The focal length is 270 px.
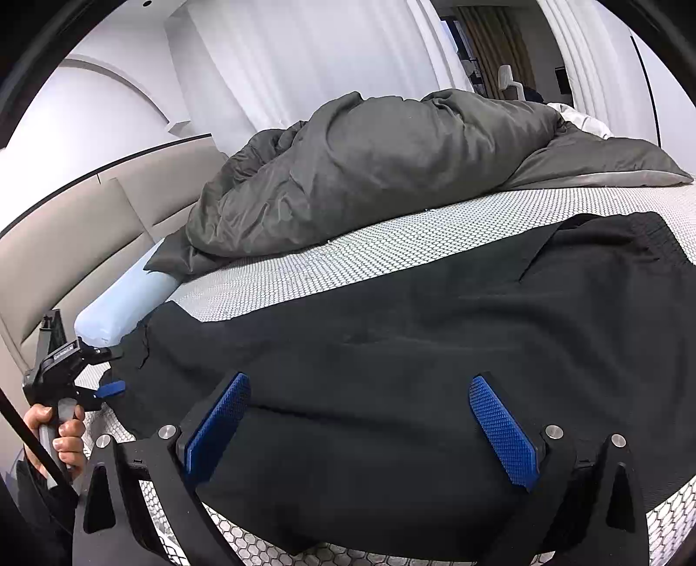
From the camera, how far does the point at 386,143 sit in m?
0.451

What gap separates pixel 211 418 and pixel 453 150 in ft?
1.716

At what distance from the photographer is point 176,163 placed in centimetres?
133.0

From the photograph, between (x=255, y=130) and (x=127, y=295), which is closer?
(x=127, y=295)

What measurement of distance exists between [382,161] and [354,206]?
10.7 centimetres

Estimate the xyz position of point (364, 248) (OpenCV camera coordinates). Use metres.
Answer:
(0.015, -0.085, 0.452)

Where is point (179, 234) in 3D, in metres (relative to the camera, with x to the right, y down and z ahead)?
(-0.639, -0.233, 0.799)

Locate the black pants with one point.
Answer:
(413,347)

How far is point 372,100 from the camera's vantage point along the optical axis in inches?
19.80

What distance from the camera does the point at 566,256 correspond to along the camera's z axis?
18.3cm

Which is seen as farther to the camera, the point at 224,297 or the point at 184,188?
the point at 184,188

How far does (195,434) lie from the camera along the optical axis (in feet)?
0.215

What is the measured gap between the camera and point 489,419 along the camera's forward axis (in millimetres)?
88

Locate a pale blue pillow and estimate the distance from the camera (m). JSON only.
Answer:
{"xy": [126, 300], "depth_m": 0.601}

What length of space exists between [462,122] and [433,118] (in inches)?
2.32

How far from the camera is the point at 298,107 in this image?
1467 millimetres

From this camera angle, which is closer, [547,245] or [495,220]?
[547,245]

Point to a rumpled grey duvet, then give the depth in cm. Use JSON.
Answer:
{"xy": [384, 164], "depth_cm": 45.9}

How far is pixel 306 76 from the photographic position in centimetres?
129.6

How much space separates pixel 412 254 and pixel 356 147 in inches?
10.47

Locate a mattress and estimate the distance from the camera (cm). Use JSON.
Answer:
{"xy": [356, 257], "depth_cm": 43.3}
